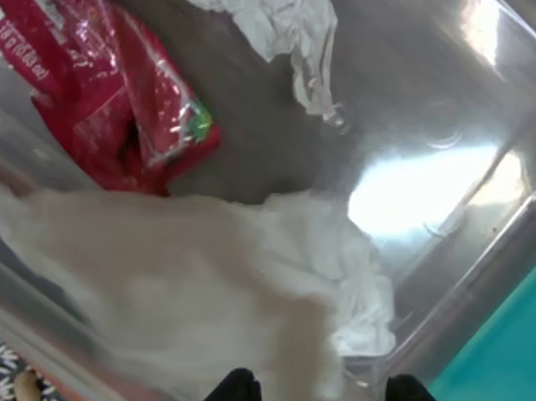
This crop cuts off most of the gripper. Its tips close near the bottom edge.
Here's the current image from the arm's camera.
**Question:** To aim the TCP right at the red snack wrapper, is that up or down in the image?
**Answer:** up

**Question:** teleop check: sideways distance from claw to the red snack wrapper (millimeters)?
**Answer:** left by 69 mm

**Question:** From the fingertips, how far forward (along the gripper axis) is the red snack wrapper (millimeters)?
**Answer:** 109 mm

